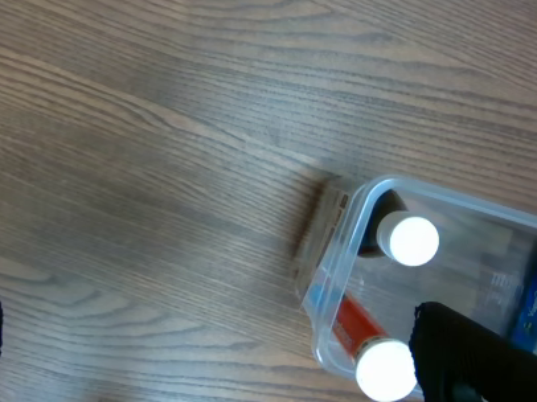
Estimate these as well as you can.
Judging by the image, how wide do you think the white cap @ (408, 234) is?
1.3in
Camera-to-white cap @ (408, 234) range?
9.7in
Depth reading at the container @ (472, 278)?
14.8in
